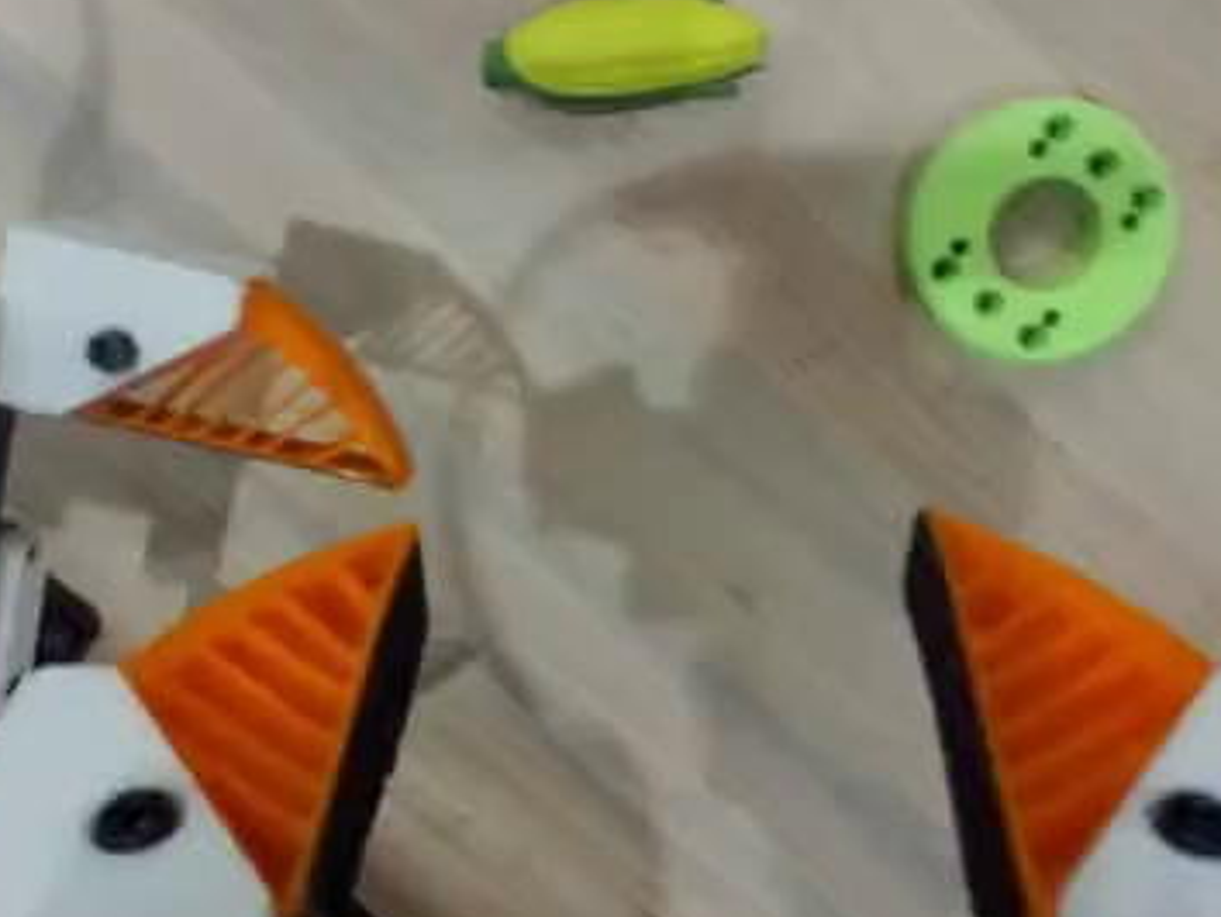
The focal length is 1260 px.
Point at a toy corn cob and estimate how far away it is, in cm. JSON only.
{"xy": [626, 49], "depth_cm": 40.7}
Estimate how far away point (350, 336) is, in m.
0.461
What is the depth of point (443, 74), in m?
0.440
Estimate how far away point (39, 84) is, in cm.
44.5
